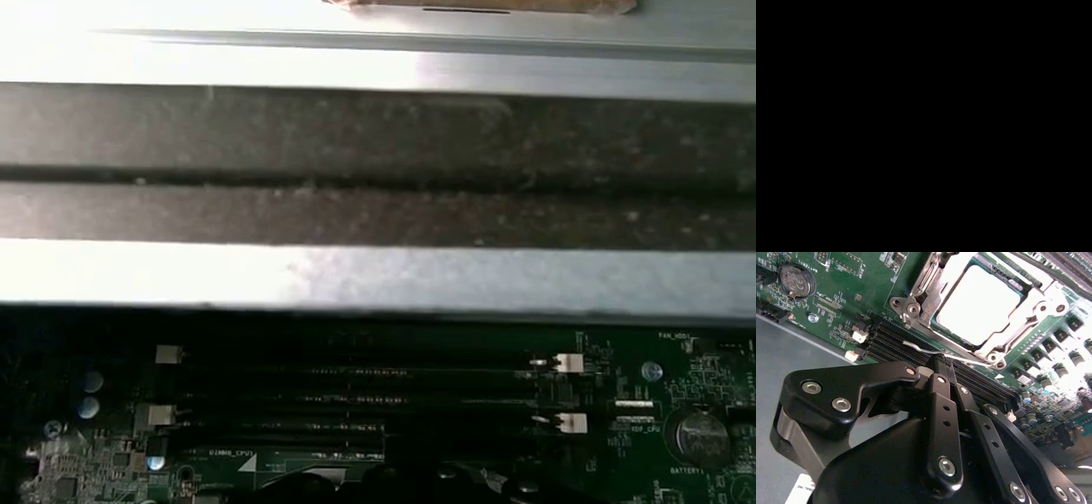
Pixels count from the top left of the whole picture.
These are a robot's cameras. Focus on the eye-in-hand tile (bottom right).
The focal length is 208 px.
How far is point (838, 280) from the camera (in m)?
0.142
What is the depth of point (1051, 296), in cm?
12.8
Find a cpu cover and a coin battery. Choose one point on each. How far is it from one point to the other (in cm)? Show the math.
Cpu cover: pixel (925, 289), depth: about 13.2 cm
Coin battery: pixel (795, 281), depth: about 14.0 cm
Gap in the image plane: about 8.9 cm
Depth gap = 14.0 - 13.2 = 0.8 cm
Total distance = sqrt(gap in the image plane^2 + depth gap^2) = sqrt(8.9^2 + 0.8^2) = 8.9 cm
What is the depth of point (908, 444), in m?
0.075
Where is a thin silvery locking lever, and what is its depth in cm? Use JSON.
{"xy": [916, 347], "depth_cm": 16.4}
